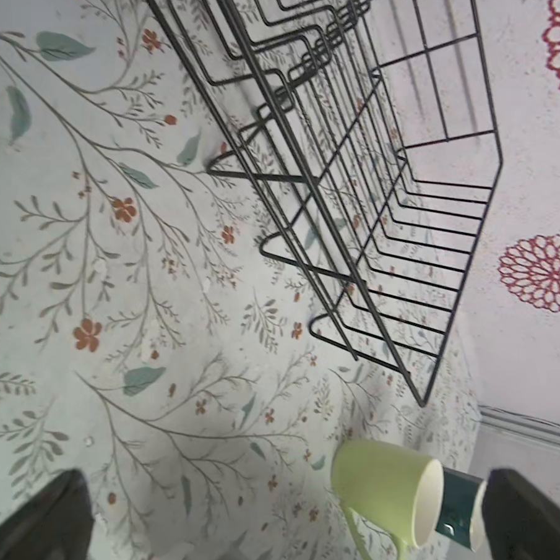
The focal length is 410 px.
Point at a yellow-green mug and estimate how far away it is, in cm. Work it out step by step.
Pixel: (387, 482)
Opposite edges: (341, 503), (438, 516)
Size in pixels = √((438 - 341)² + (516 - 503)²) = 98 px
True size ≈ 10.7 cm
Depth = focal length · true size / size in pixels = 410 · 10.7 / 98 = 44.8 cm
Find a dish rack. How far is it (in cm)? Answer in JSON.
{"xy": [375, 126], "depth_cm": 50.5}
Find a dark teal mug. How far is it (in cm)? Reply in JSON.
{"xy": [461, 523], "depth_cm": 54.1}
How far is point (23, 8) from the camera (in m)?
0.218
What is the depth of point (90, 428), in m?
0.256
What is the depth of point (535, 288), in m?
0.715
